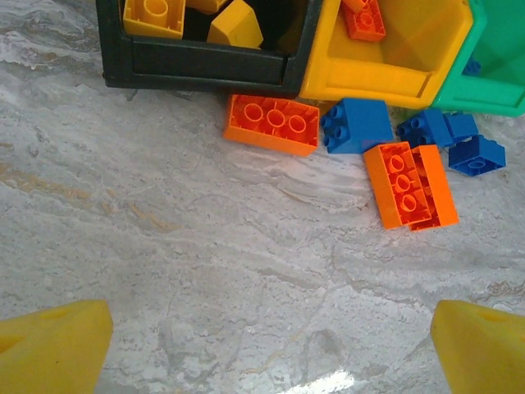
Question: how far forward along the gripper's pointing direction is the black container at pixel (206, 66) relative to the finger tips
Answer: 13.6 cm.

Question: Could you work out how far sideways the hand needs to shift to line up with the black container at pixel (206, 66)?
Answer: Left by 3.9 cm.

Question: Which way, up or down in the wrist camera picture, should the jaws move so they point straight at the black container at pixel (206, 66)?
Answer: Up.

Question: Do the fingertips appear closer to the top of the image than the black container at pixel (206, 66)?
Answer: No.

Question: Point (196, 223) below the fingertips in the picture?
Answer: No.

